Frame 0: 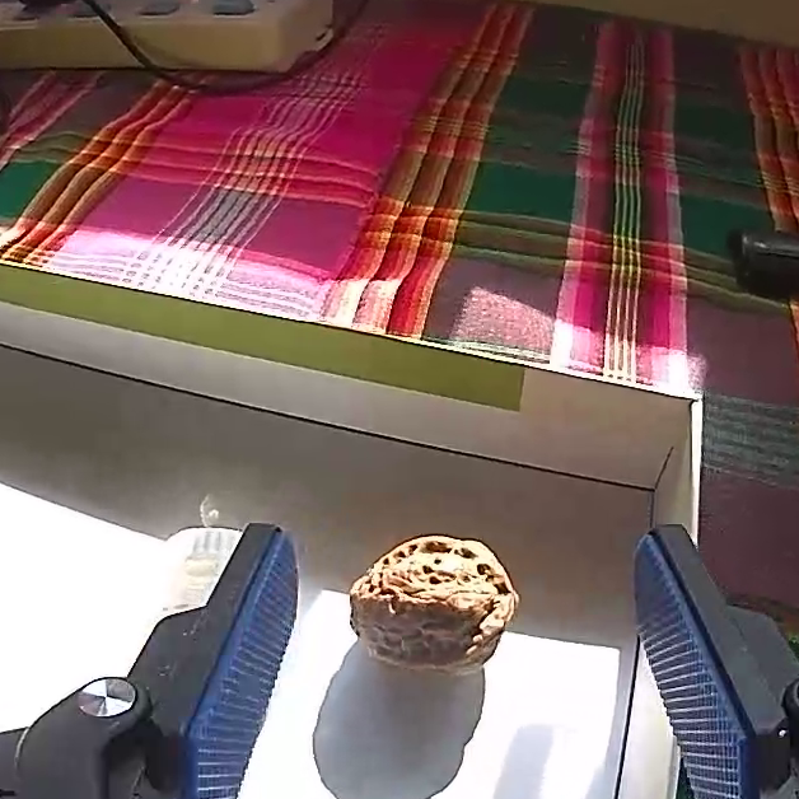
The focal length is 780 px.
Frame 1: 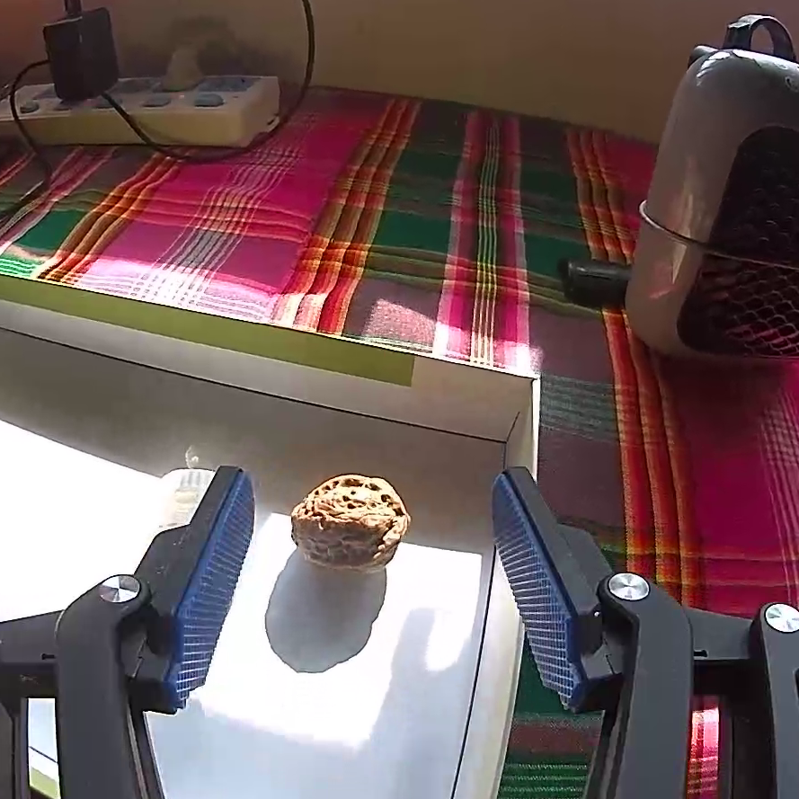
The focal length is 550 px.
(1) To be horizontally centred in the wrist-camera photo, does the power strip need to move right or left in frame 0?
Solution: right
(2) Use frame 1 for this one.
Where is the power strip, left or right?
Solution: left
